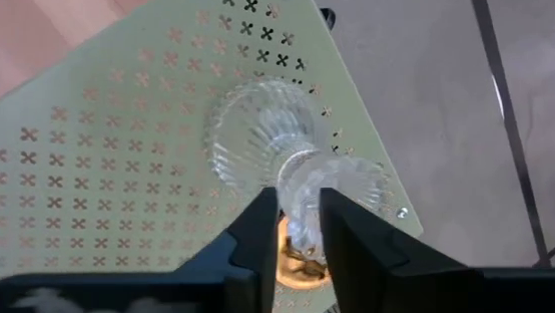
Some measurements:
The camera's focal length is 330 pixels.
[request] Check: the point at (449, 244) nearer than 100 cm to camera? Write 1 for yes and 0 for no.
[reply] 0
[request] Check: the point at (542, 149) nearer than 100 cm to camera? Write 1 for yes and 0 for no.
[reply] 0
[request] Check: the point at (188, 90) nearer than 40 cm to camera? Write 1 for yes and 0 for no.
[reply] 1
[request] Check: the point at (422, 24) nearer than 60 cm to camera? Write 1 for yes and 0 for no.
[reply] 0
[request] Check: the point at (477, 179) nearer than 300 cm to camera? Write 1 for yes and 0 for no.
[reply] 1
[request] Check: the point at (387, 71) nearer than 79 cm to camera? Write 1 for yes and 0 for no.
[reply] 0
